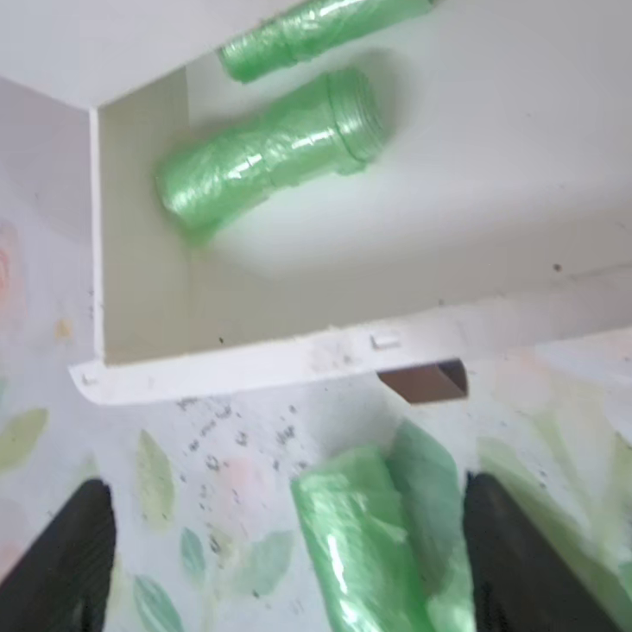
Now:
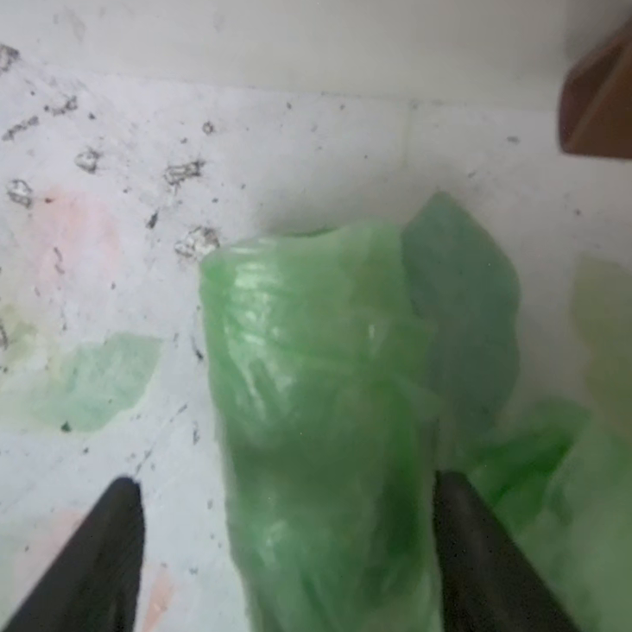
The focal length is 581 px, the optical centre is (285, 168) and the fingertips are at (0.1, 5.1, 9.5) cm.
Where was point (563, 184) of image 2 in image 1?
[459, 401]
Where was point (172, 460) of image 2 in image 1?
[310, 602]
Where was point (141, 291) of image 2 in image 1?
[277, 505]
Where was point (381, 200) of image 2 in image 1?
[378, 429]
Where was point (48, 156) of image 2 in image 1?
[222, 441]
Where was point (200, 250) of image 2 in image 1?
[300, 476]
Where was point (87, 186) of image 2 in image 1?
[243, 453]
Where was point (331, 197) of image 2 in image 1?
[355, 432]
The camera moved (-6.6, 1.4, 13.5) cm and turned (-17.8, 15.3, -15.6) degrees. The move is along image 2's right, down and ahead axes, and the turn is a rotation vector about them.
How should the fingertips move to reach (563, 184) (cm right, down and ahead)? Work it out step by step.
In image 1: (459, 401)
Lens distortion: small
Without the rotation = (459, 401) rotated by (17.8, -15.3, 15.6) degrees = (255, 220)
Disparity in x = 255 - 563 = -308 px
Pixels from centre = 255 - 285 = -30 px
Depth = (focal length * move right - pixels from centre * move ahead) / disparity = (581 * (-6.6) - (-30) * 13.5) / (-308) = (-3834.6 - (-405)) / (-308) = -3429.6 / (-308) = 11.1 cm
Right of the camera = (x - centre x) * depth / focal length = (563 - 285) * 11.1 / 581 = 5.3 cm
Down from the camera = (y - centre y) * depth / focal length = (184 - 168) * 11.1 / 581 = 0.3 cm
From the fingertips = (right, down, depth) - fingertips = (5.3, 0.3, 11.1) - (0.1, 5.1, 9.5) = (5.2, -4.8, 1.6) cm
Is that point where the fingertips would close? no
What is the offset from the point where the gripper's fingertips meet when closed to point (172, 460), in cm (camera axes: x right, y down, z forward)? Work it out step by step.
In image 1: (310, 602)
Lens distortion: small, but non-square pixels can throw off triangulation
Estimated depth ~ 13.0 cm
Right of the camera ~ -2.5 cm
Down from the camera ~ 6.1 cm
From the fingertips = (right, down, depth) - fingertips = (-2.5, 6.1, 13.0) - (0.1, 5.1, 9.5) = (-2.6, 1.0, 3.5) cm
Is that point where the fingertips would close? no
